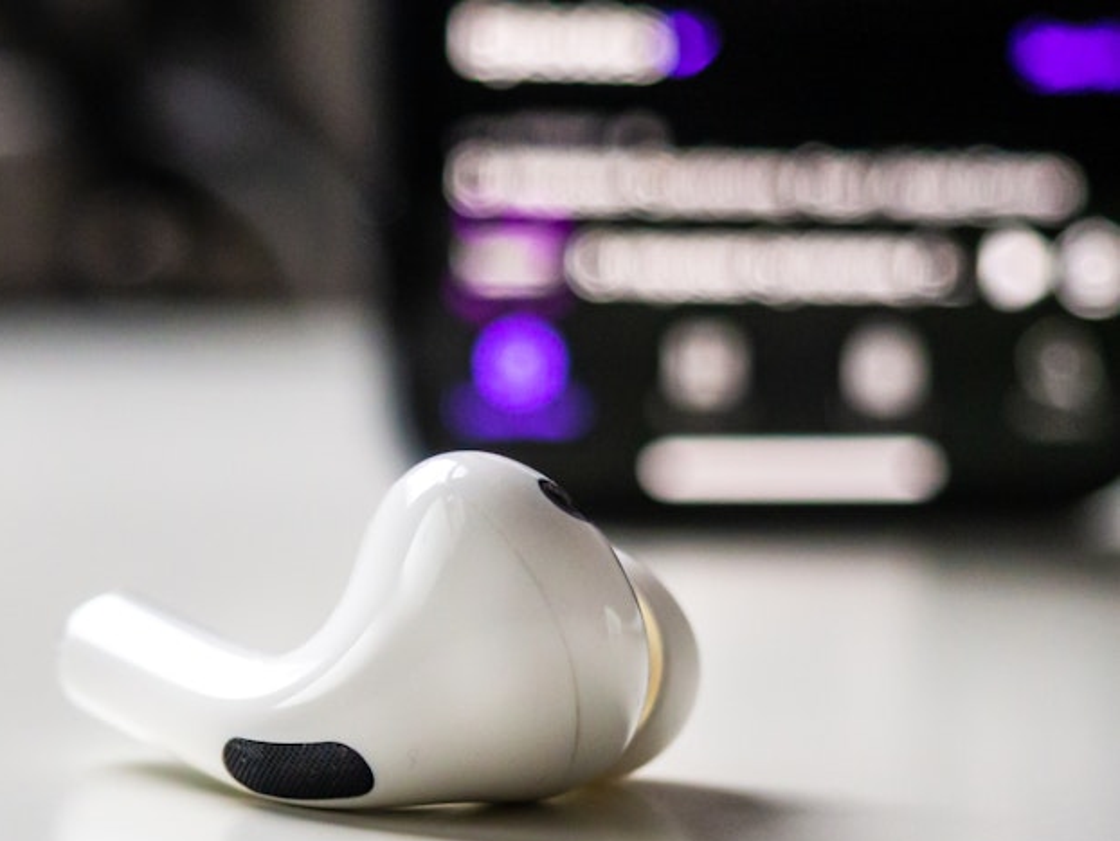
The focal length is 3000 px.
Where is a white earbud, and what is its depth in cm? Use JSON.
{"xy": [418, 658], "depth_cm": 13.0}
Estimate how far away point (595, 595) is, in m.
0.129
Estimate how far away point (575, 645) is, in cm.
12.8
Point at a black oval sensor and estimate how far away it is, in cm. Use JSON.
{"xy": [299, 769], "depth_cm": 13.3}
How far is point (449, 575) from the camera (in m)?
0.130
